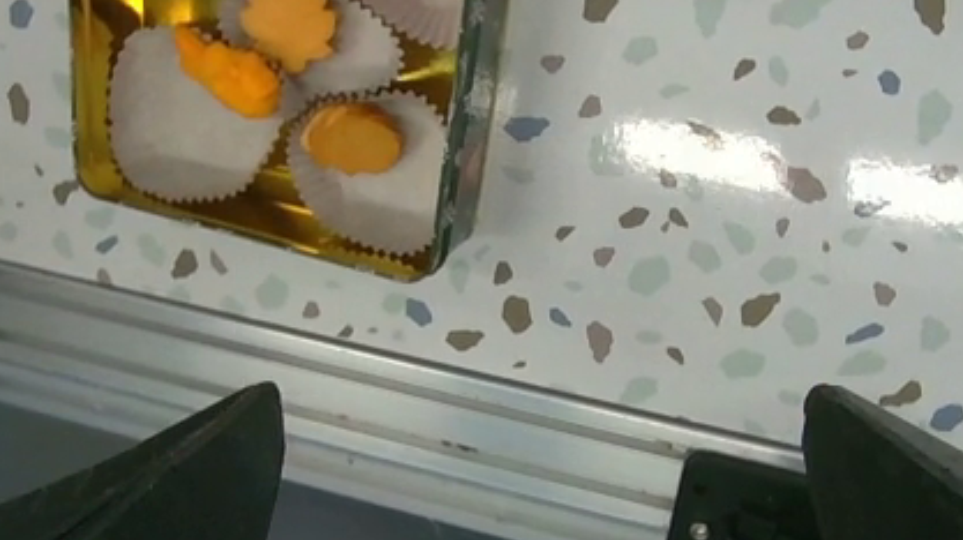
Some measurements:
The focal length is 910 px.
If the frame stays fixed, which way must the picture move to put the paper cup at pixel [185, 151] in the centre, left or right? -> Right
To move the paper cup at pixel [185, 151] to the centre of the picture, should it be slid right or left? -> Right
Does dragging the gold tin at pixel [112, 1] rightward take it away from the middle of the image? -> No
